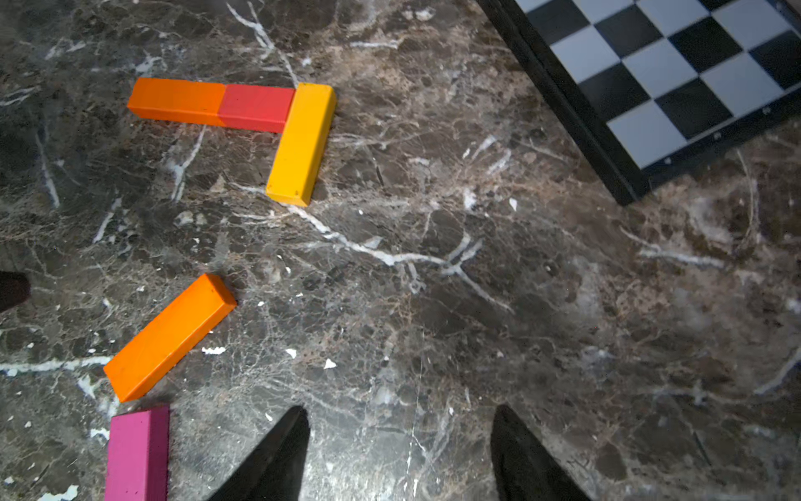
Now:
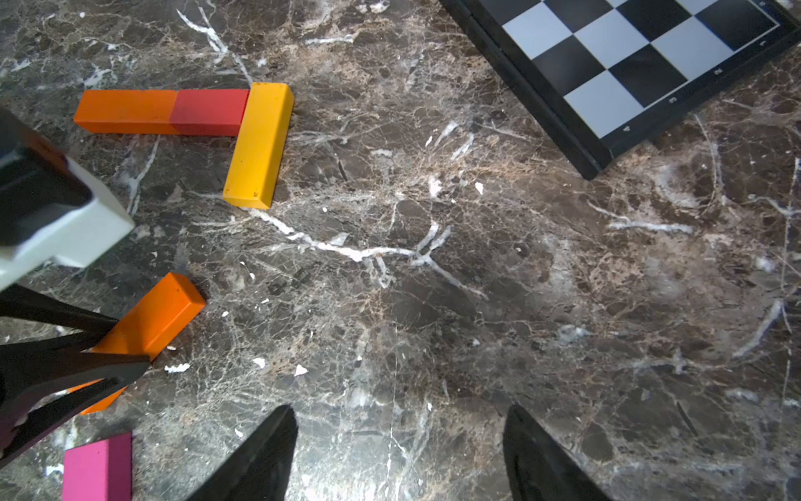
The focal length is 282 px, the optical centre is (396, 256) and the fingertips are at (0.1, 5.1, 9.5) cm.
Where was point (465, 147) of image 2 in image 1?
[502, 162]
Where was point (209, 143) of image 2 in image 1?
[252, 138]
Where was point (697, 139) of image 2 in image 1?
[737, 174]
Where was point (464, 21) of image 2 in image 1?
[509, 36]
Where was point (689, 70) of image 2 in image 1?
[736, 106]
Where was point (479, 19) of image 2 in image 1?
[525, 36]
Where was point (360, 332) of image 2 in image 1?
[389, 333]
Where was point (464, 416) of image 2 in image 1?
[483, 423]
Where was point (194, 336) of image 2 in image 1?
[231, 322]
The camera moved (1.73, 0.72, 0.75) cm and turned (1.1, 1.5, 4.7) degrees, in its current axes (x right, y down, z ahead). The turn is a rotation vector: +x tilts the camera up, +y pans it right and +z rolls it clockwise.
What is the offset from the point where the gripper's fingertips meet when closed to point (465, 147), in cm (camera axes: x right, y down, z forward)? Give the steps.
Same point in image 1: (502, 162)
Lens distortion: small
With the camera's turn undone = (502, 162) rotated by (-1.1, -1.5, -4.7) degrees = (485, 161)
Disparity in x = 485 - 465 = 20 px
Pixels from centre = 485 - 396 = 89 px
Depth = (focal length × move right - pixels from centre × move ahead) / disparity = (282 × 1.73 - 89 × 0.75) / 20 = (487.86 - 66.75) / 20 = 421.11 / 20 = 21.1 cm
Right of the camera ≈ 5.2 cm
Down from the camera ≈ -7.6 cm
Offset = (right, down, depth) - fingertips = (5.2, -7.6, 21.1) - (0.1, 5.1, 9.5) = (5.1, -12.7, 11.6) cm
Is that point where the fingertips would close? no
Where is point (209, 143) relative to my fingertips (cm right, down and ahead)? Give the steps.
Same point in image 1: (252, 138)
Lens distortion: small
With the camera's turn undone = (252, 138) rotated by (-1.1, -1.5, -4.7) degrees = (235, 155)
Disparity in x = 235 - 209 = 26 px
Pixels from centre = 235 - 396 = -161 px
Depth = (focal length × move right - pixels from centre × move ahead) / disparity = (282 × 1.73 - (-161) × 0.75) / 26 = (487.86 - (-120.75)) / 26 = 608.61 / 26 = 23.4 cm
Right of the camera ≈ -15.6 cm
Down from the camera ≈ -8.8 cm
Offset = (right, down, depth) - fingertips = (-15.6, -8.8, 23.4) - (0.1, 5.1, 9.5) = (-15.7, -13.9, 13.9) cm
Is that point where the fingertips would close? no
